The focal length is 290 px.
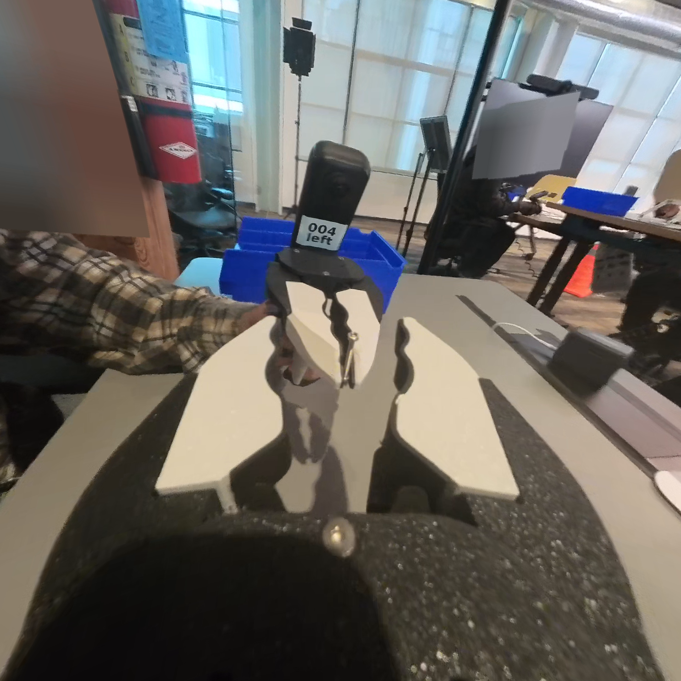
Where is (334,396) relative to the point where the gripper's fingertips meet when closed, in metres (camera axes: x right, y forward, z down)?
(-0.007, 0.195, 0.076)

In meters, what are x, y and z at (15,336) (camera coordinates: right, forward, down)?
(-0.354, 0.311, -0.004)

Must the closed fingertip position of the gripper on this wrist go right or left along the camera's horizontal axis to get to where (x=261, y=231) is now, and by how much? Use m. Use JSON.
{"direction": "left", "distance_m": 0.165}

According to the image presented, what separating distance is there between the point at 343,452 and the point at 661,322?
255.3cm

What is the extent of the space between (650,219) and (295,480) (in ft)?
7.28

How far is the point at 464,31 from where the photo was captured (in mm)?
3939

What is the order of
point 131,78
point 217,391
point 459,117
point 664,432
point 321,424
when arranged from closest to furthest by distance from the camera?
point 217,391
point 321,424
point 664,432
point 131,78
point 459,117

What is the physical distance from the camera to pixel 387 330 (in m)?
0.48

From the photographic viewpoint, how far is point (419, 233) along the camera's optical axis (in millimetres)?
4649

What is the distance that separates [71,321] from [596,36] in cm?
684.8

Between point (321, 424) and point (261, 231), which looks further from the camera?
point (261, 231)

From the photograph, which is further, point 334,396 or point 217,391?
point 334,396

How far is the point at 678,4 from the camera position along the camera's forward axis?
3472 mm

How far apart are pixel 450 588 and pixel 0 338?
0.47m

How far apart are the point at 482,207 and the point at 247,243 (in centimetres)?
213.4

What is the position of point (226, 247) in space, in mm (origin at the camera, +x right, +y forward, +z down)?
(-1062, 2662, -864)

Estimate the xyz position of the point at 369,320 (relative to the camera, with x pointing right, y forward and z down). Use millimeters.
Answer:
(19, 195, -13)

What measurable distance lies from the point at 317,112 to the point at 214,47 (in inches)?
56.19

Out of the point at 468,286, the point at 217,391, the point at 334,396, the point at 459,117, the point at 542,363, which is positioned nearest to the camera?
the point at 217,391

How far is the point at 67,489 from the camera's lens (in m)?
0.22

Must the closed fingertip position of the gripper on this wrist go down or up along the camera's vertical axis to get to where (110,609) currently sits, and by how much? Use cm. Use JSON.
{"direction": "down", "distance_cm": 4.8}

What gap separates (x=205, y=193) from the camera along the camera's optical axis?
2.40 m

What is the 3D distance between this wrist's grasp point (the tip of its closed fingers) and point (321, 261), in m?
0.12

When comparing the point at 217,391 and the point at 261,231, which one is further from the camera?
the point at 261,231

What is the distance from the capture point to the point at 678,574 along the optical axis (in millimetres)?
226

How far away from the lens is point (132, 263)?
0.35 meters

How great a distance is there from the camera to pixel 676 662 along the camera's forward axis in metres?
0.18
